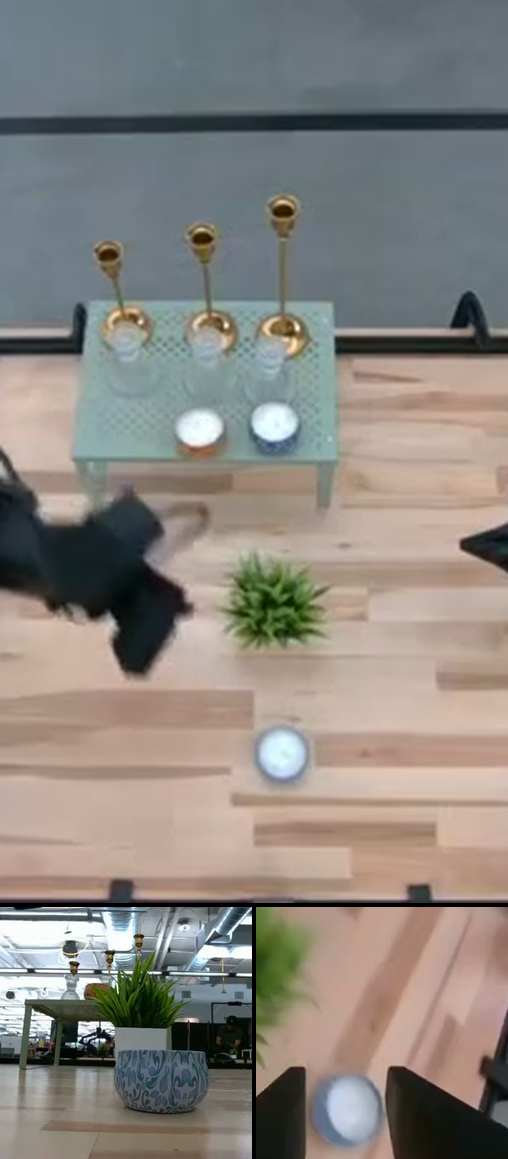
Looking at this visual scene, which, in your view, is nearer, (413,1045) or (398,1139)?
(398,1139)

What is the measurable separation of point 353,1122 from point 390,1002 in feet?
0.504

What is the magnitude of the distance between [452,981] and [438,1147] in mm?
484

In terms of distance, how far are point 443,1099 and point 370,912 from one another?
17.18 inches

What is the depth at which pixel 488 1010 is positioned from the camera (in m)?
0.574

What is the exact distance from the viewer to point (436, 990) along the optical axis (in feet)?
1.727

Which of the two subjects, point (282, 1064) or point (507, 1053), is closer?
point (282, 1064)

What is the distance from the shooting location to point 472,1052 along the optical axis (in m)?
0.535

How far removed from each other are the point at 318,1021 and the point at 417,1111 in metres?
0.338

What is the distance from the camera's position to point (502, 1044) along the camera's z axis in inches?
22.49

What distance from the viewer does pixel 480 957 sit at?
0.595 metres

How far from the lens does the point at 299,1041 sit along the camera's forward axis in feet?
1.307

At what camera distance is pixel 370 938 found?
19.14 inches

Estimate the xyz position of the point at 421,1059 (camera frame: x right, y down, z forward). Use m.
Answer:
(0.041, 0.028, 0.484)

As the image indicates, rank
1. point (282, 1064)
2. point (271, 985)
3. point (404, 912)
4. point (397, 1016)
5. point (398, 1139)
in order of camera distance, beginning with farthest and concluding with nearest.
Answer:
1. point (404, 912)
2. point (397, 1016)
3. point (282, 1064)
4. point (271, 985)
5. point (398, 1139)

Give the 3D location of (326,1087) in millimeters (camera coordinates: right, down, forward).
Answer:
(-48, 46, 372)

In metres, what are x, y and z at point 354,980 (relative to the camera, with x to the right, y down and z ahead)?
(-0.030, -0.056, 0.457)

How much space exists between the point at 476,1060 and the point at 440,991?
0.090 metres

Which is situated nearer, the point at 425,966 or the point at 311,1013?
the point at 311,1013

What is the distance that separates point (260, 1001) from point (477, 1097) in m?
0.339

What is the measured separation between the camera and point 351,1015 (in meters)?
0.442

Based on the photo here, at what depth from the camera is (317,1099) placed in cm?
37.6

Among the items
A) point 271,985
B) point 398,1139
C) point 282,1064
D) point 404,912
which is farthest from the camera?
point 404,912
